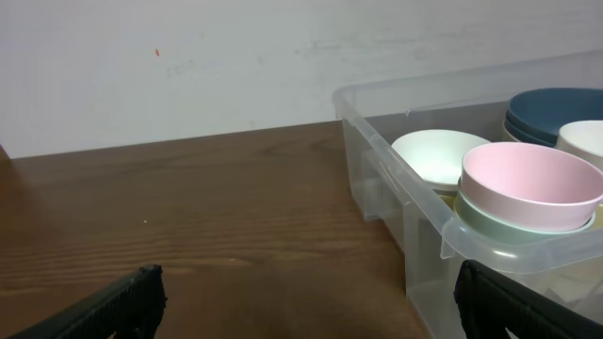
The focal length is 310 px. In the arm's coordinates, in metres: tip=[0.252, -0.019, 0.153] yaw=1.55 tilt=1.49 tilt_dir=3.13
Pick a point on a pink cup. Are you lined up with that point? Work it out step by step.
Pink cup: pixel (532, 179)
Going straight down, the gripper lands: below the image
Gap right in the image ≈ 0.154 m
Gap up in the image ≈ 0.109 m
Image right, in the arm's axes = (cos(yaw), sin(yaw)) = (cos(1.55), sin(1.55)) = (0.021, 1.000)
Image up, in the arm's axes = (-sin(yaw), cos(yaw)) = (-1.000, 0.021)
Move = gap right · image right + gap up · image up = 0.154 · (0.021, 1.000) + 0.109 · (-1.000, 0.021) = (-0.106, 0.156) m
New position = tip + move = (0.252, -0.019) + (-0.106, 0.156) = (0.146, 0.137) m
Length of the move = √((-0.106)² + 0.156²) = 0.189 m
Lined up (within 0.02 m)? 0.189 ≥ 0.02, so no
